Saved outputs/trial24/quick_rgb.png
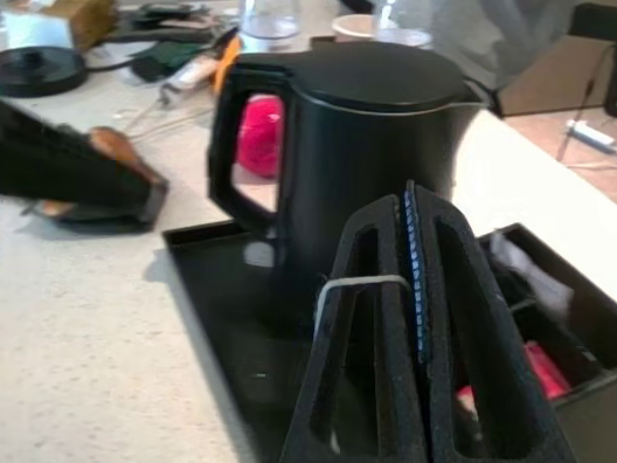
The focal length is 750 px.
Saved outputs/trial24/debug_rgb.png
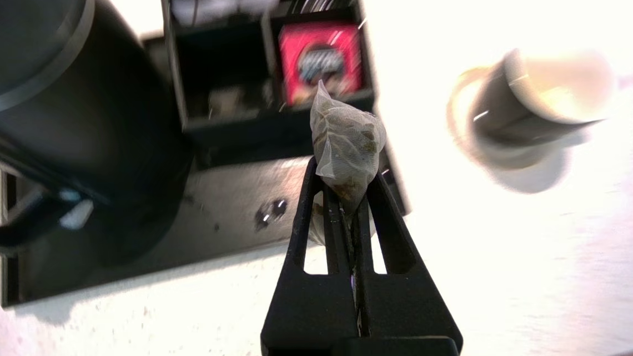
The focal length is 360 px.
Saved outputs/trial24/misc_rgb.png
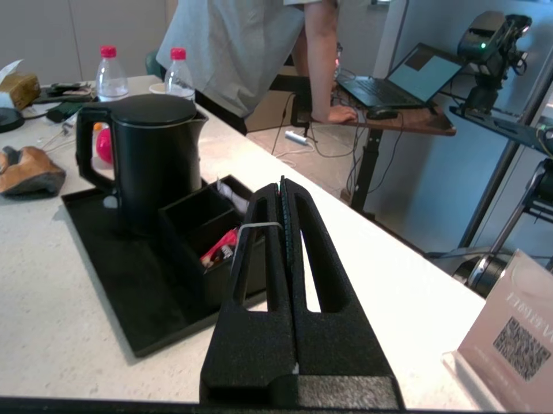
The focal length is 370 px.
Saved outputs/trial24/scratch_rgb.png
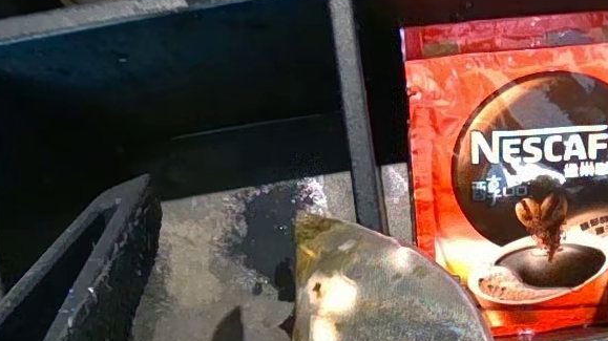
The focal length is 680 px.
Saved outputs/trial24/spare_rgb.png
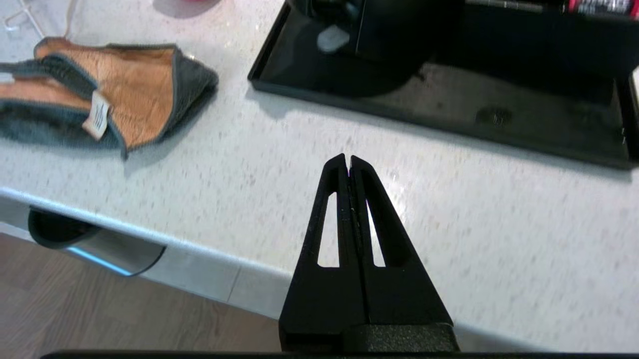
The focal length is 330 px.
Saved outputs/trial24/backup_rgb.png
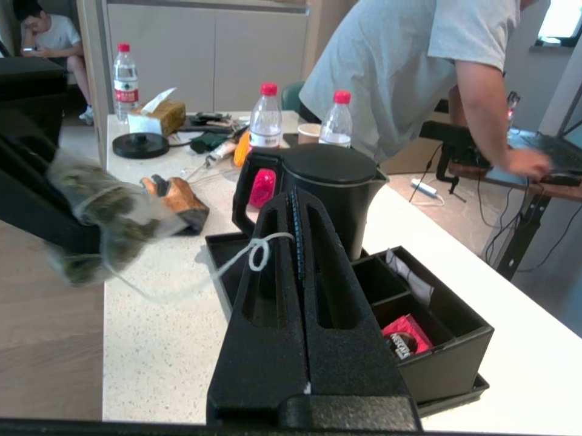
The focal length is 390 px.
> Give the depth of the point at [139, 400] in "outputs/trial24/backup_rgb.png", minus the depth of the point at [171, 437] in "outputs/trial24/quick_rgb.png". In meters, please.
-0.091
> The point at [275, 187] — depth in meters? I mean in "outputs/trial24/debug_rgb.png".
0.352
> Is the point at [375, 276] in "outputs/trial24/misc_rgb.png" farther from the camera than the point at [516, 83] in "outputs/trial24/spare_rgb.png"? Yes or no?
yes
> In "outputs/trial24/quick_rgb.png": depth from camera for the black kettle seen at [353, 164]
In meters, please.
0.501
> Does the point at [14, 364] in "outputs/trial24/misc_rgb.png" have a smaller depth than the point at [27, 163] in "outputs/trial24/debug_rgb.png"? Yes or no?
no
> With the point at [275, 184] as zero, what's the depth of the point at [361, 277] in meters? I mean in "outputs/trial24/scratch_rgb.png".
-0.081
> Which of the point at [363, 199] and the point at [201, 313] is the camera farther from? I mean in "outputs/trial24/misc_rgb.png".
point at [363, 199]
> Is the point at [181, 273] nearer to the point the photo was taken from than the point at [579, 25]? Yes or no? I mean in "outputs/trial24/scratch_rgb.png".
no
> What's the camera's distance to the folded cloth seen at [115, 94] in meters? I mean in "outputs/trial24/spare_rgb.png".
0.276
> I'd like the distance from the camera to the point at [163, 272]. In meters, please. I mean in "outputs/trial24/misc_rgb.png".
0.504
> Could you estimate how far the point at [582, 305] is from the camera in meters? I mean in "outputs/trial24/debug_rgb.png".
0.335
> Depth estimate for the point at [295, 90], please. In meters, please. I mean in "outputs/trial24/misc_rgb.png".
1.334
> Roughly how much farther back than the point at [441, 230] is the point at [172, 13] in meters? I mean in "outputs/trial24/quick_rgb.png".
1.057
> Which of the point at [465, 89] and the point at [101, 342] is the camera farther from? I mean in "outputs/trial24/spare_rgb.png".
point at [101, 342]
